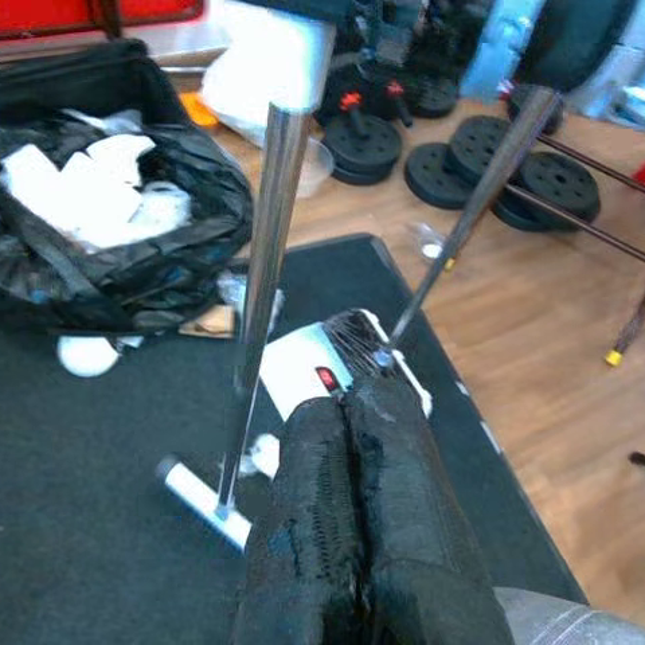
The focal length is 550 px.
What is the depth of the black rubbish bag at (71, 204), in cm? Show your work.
Real span ≈ 44.0 cm
Endpoints: (40, 61), (99, 333)
Span in the image = √((99 − 40)² + (333 − 61)²) = 278 px
Distance = focal length × real span ÷ span in the image = 550 × 44.0 ÷ 278 = 87.1 cm
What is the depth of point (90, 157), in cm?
89.5
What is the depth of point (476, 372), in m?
1.009
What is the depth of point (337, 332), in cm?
92.1
